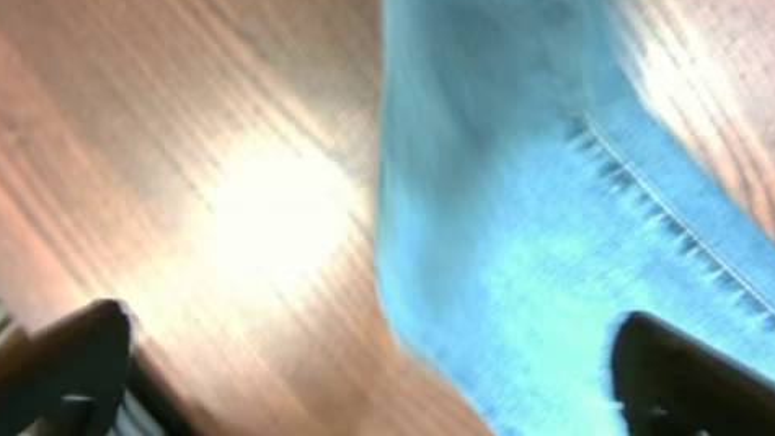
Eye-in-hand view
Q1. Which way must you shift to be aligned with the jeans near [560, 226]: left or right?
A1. Right.

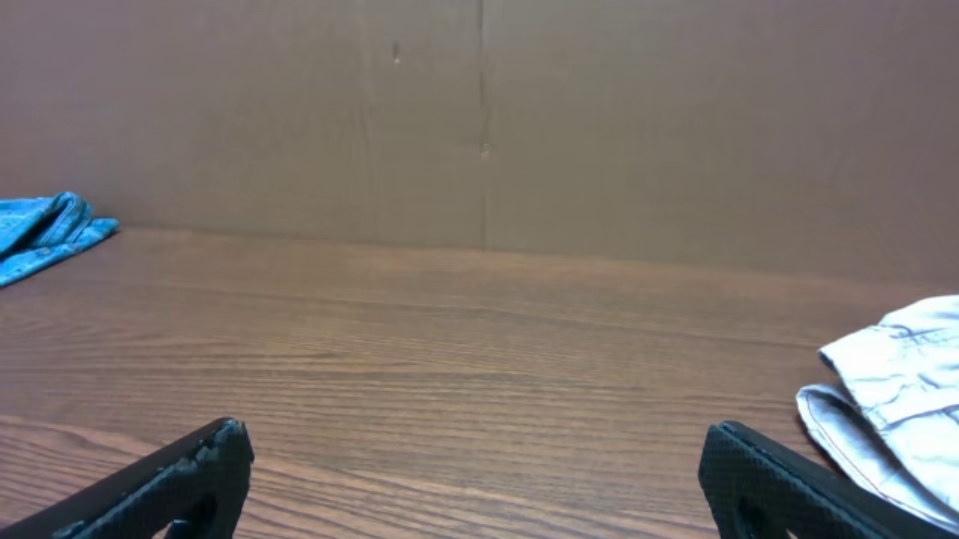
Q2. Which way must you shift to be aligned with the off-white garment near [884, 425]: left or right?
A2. Right.

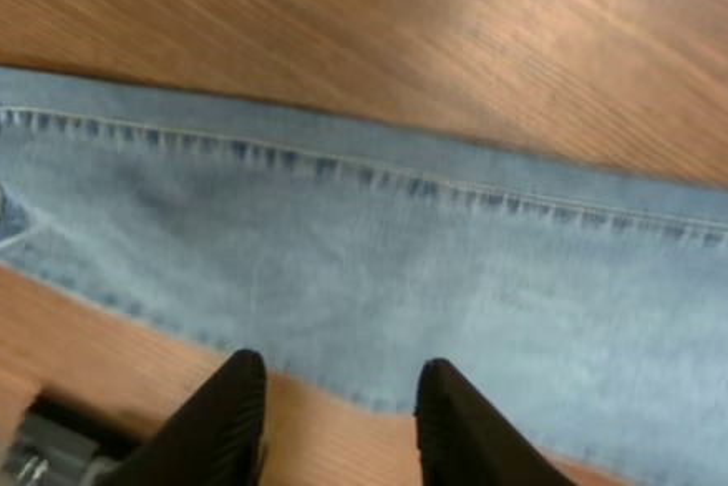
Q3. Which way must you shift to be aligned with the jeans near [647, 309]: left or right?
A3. Right.

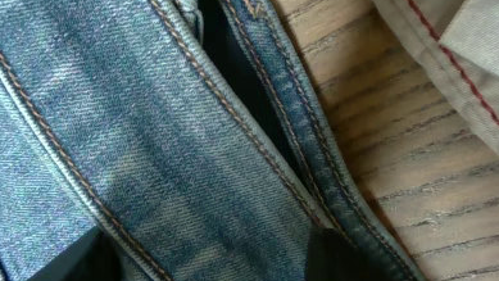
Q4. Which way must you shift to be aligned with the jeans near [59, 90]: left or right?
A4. Left.

